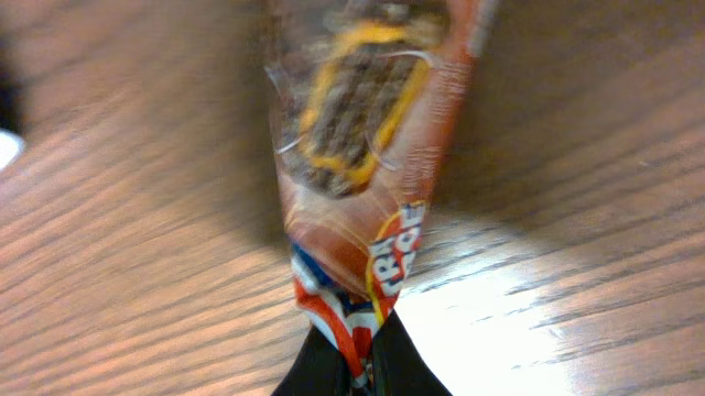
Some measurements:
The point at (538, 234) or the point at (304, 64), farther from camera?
point at (538, 234)

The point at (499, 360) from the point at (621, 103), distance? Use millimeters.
77

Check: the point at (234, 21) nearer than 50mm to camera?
no

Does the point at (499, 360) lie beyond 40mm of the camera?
yes

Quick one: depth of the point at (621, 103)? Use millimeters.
83

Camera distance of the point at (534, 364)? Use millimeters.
105

